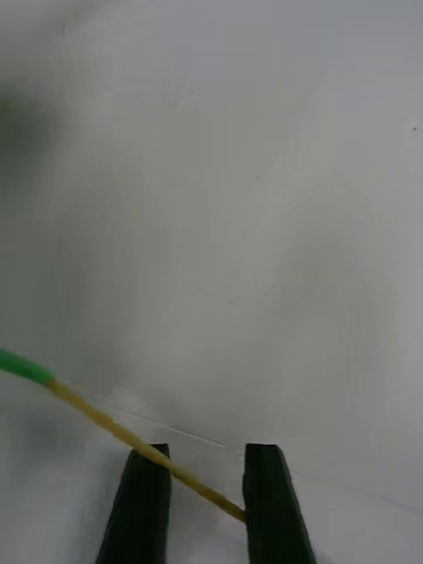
Guess how far the point at x=62, y=46 is from the lens. Measure in centimeters. A rough figure will do. Digits only.
12
distance camera the point at x=106, y=378
Measure in centimeters. A rough figure will do. Digits only.
11
Camera-to-point at x=284, y=354 range, in centimeters? A rough figure will do. Digits only.
13
how far between the point at x=62, y=46 and the point at x=284, y=354
Measure in centimeters. A rough figure will do. Digits only.
14
Tell me the distance between the camera and the point at x=233, y=167. Measure in centimeters. A rough figure will do. Digits only.
13
How far off is the point at x=256, y=270 from whoever took this picture, in centimeters? A rough figure will do. Digits only.
13
What's the depth to the point at x=80, y=252, in centimeters? A rough figure will do. Digits only.
11
